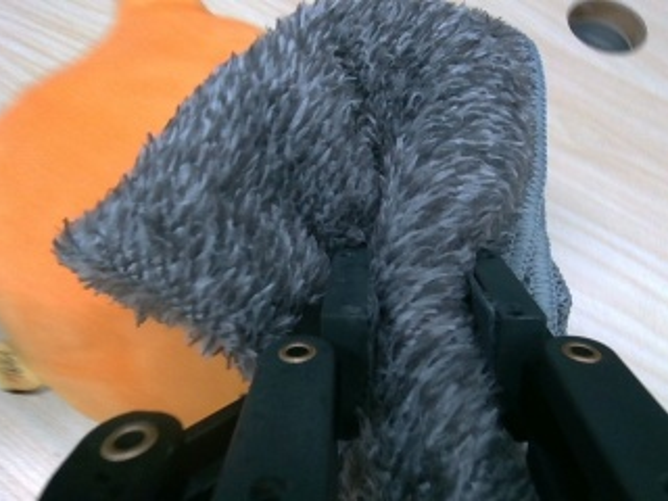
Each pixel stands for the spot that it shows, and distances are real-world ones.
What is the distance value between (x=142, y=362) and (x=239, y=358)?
79mm

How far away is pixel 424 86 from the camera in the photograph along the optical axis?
118 millimetres

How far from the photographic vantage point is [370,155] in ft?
0.39

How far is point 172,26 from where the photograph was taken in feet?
0.87

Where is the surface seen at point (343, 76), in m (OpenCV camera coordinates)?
(0.003, -0.046, 0.119)

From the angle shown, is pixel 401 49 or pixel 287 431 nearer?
pixel 287 431

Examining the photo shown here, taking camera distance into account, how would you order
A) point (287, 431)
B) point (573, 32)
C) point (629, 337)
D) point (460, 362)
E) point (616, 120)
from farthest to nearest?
point (573, 32) → point (616, 120) → point (629, 337) → point (460, 362) → point (287, 431)

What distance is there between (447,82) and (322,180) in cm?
4.1

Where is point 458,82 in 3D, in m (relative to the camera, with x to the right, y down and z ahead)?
(0.032, -0.043, 0.114)

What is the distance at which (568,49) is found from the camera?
0.26 m

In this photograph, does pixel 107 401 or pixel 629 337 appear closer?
pixel 107 401

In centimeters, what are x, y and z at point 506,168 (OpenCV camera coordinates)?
(3.9, -1.9, 9.9)

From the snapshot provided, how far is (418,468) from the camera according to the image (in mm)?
74

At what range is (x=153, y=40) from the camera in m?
0.26

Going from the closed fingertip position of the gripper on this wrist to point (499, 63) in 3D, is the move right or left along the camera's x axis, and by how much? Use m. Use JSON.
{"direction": "right", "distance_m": 0.025}

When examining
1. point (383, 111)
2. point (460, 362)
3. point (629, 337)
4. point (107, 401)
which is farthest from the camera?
point (629, 337)

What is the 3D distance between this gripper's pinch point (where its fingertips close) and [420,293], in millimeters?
22

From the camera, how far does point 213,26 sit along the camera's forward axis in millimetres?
266

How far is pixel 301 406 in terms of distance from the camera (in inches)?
2.38

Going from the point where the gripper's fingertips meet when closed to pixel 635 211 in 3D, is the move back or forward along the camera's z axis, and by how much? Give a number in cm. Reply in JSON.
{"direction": "forward", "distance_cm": 10.5}

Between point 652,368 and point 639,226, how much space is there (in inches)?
2.78

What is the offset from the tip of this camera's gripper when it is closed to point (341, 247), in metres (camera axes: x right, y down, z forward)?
(-0.017, -0.009, 0.005)

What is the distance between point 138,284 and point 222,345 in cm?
2.2

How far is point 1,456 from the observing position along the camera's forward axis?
185 millimetres

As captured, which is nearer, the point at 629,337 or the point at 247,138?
the point at 247,138

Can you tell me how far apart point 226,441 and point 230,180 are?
0.06 meters

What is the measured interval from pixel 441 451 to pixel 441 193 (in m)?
0.05
